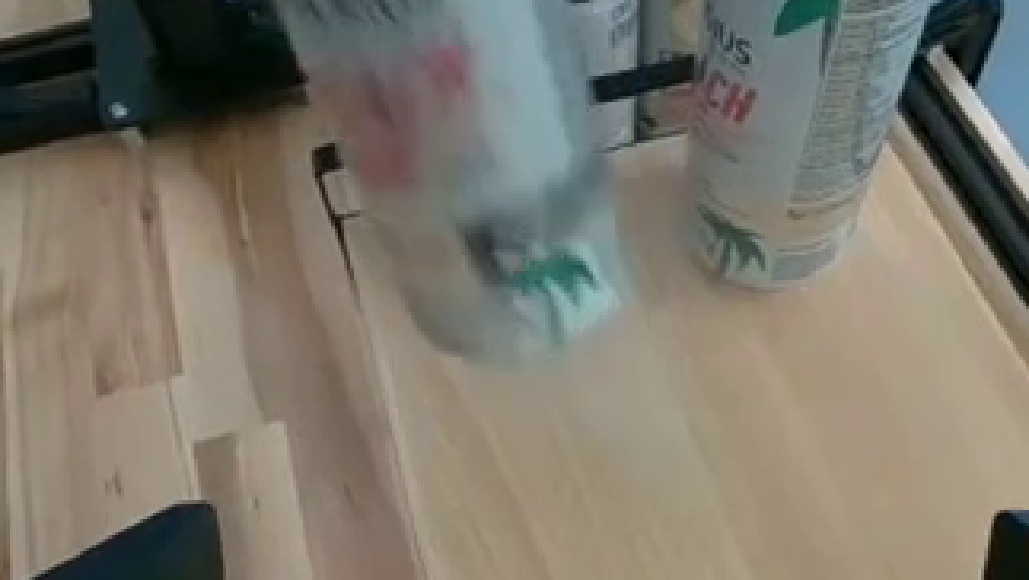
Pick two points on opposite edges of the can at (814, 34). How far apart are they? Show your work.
Actual size ≈ 5.2 cm
Opposite edges: (707, 23), (916, 46)
Apparent size = √((916 − 707)² + (46 − 23)²) = 210 px
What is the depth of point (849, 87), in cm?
26.2
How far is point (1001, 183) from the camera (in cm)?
52.6
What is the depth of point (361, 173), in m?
0.22
